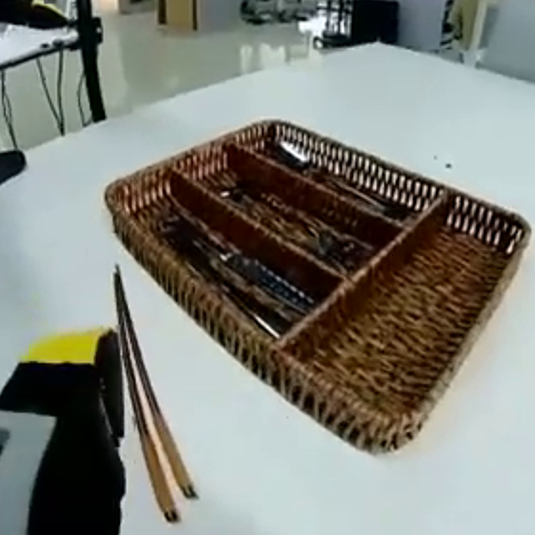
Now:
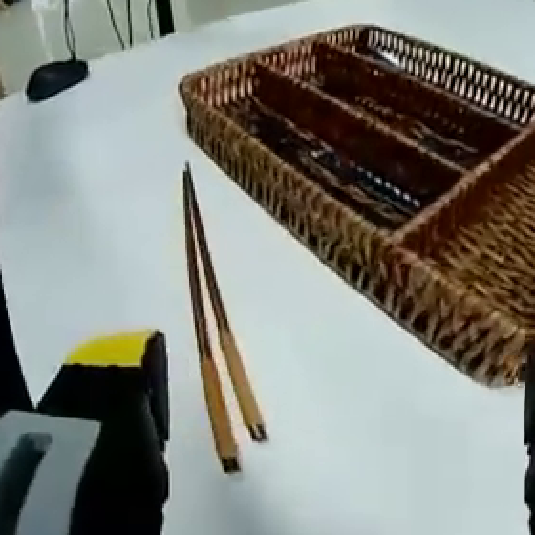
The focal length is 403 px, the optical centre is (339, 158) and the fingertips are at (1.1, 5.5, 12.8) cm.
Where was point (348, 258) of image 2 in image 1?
[248, 355]
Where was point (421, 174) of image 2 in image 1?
[310, 278]
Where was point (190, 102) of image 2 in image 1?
[114, 212]
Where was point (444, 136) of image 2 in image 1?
[339, 231]
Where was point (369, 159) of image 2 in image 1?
[271, 260]
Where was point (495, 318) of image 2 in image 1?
[356, 406]
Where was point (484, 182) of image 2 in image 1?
[364, 283]
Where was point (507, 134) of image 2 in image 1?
[391, 232]
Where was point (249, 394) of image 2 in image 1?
[180, 464]
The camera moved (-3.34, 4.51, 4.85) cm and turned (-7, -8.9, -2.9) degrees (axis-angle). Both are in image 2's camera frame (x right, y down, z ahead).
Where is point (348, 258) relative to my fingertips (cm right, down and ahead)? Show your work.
In image 1: (248, 355)
Lens distortion: too large to triangulate
Estimated depth ≈ 22.5 cm
Right of the camera = (x - centre x) × depth / focal length = (348 - 339) × 22.5 / 403 = 0.5 cm
Down from the camera = (y - centre y) × depth / focal length = (258 - 158) × 22.5 / 403 = 5.6 cm
From the fingertips = (right, down, depth) - fingertips = (0.5, 5.6, 22.5) - (1.1, 5.5, 12.8) = (-0.6, 0.1, 9.7) cm
Between the fingers? no
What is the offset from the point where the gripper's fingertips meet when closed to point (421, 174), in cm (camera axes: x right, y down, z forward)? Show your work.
In image 1: (310, 278)
Lens distortion: small
Without the rotation = (310, 278) rotated by (7, 8.9, 2.9) degrees = (368, 226)
Shift in x = 368 - 421 = -53 px
Pixels from centre = 368 - 339 = 29 px
Depth = (focal length × move right - pixels from centre × move ahead) / shift = (403 × (-3.34) - 29 × 4.85) / (-53) = (-1346.02 - 140.65) / (-53) = -1486.67 / (-53) = 28.1 cm
Right of the camera = (x - centre x) × depth / focal length = (421 - 339) × 28.1 / 403 = 5.7 cm
Down from the camera = (y - centre y) × depth / focal length = (174 - 158) × 28.1 / 403 = 1.1 cm
From the fingertips = (right, down, depth) - fingertips = (5.7, 1.1, 28.1) - (1.1, 5.5, 12.8) = (4.6, -4.4, 15.3) cm
Between the fingers? no
